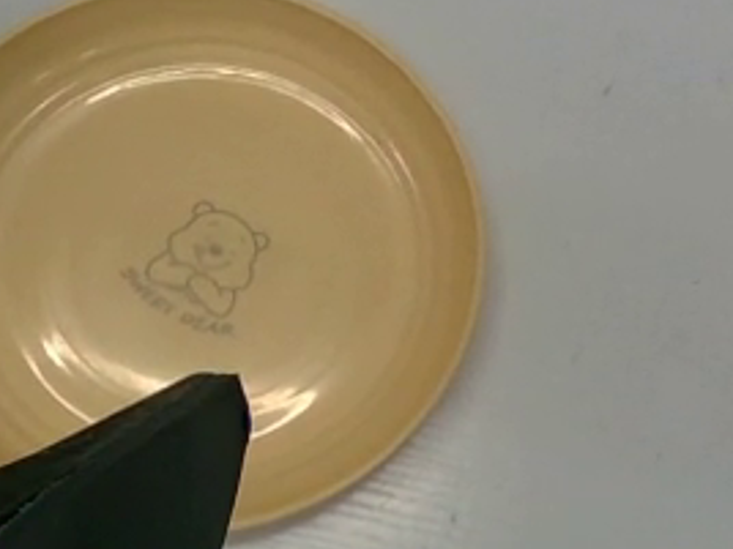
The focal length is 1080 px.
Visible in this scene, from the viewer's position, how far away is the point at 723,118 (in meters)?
0.427

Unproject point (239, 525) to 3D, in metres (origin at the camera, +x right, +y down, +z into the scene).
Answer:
(-0.040, 0.082, 0.361)

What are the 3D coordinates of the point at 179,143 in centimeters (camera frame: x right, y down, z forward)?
(-6.6, -4.8, 41.1)

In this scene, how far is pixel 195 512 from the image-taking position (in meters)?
0.139

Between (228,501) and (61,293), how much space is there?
259 millimetres

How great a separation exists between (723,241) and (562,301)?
0.072m

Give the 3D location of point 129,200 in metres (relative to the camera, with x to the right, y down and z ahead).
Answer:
(-0.082, -0.026, 0.405)

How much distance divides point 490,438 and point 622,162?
0.123 meters

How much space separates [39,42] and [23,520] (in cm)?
33.2

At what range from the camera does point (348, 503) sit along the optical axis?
38.4 centimetres

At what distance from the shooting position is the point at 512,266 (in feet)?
1.340

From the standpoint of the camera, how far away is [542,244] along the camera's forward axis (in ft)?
1.348

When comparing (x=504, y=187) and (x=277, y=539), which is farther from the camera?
(x=504, y=187)

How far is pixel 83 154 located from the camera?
40.7 cm

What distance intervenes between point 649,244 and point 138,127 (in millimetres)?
196

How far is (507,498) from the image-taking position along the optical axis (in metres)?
0.386

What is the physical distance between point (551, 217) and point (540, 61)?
66 mm

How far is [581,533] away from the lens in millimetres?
383

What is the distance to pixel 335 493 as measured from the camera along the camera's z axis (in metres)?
0.367

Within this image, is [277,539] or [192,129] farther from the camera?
[192,129]
